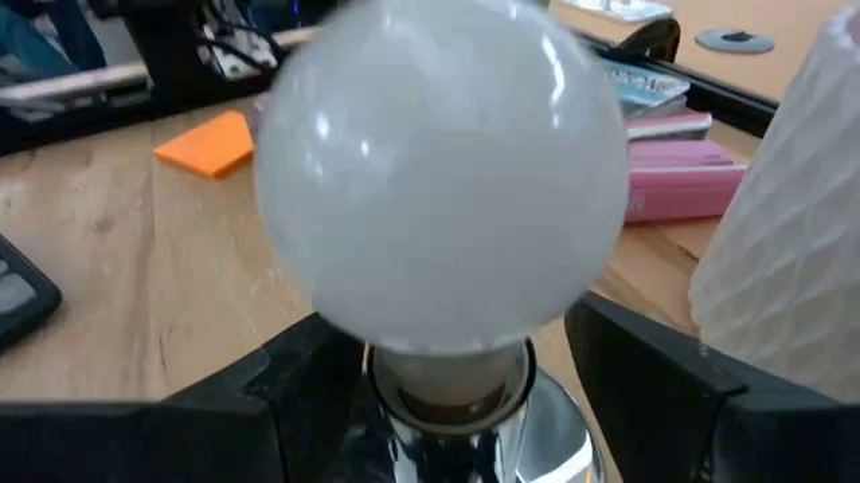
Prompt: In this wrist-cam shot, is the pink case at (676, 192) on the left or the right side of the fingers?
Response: Right

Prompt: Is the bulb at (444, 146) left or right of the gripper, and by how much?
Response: 0.3in left

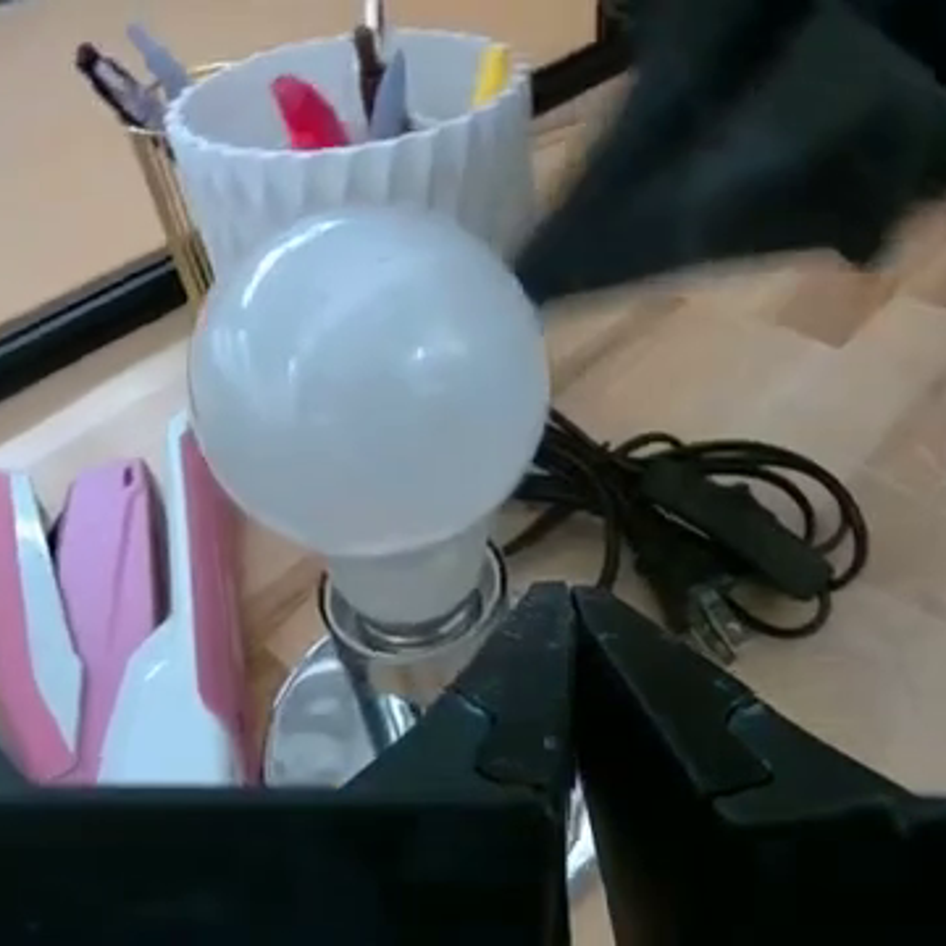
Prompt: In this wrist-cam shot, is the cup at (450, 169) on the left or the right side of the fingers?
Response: Left

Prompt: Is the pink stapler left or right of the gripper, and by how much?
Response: 4.6in left

